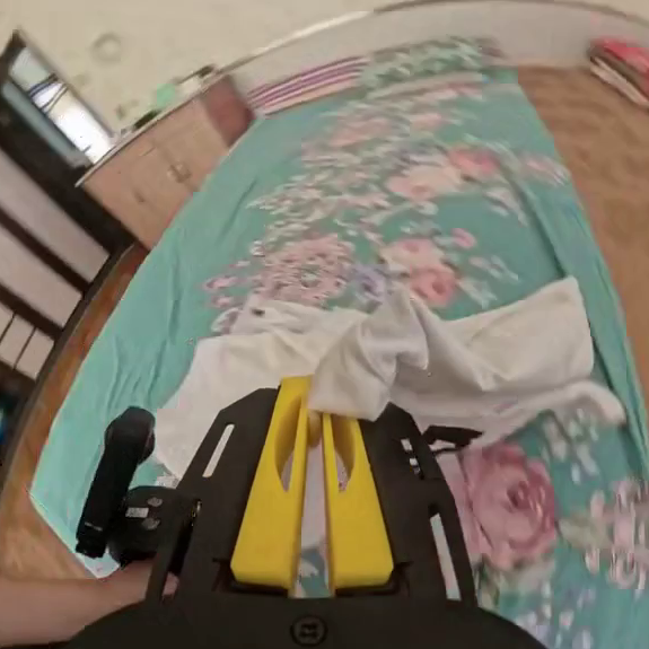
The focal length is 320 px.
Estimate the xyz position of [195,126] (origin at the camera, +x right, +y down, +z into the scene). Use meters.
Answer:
(-0.609, -1.007, 1.358)

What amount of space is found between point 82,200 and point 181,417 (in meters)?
2.949

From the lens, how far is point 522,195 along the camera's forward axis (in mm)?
515

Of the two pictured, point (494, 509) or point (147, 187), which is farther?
point (147, 187)

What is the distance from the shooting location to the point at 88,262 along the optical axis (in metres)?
2.423

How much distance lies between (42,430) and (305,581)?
243.3cm

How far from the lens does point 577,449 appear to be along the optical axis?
0.829 ft

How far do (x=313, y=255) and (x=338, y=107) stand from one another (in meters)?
1.030

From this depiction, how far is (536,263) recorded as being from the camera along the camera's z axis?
1.365 ft

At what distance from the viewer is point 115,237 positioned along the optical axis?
103.55 inches

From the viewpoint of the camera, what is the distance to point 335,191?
735 millimetres

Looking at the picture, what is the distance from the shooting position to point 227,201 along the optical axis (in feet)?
3.100

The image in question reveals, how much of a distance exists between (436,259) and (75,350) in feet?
8.618

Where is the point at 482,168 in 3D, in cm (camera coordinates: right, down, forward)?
(33.9, -34.7, 60.8)

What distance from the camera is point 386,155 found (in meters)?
0.771

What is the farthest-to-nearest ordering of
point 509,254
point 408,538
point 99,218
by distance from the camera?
1. point 99,218
2. point 509,254
3. point 408,538

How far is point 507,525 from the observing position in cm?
23.5

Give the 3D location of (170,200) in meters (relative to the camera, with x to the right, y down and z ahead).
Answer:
(-0.912, -0.789, 1.745)

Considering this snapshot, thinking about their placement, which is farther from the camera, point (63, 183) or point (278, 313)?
point (63, 183)

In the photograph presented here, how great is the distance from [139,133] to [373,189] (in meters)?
1.465

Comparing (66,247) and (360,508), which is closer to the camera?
(360,508)

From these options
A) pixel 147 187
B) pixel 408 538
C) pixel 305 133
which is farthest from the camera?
pixel 147 187

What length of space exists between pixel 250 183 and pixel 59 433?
907mm
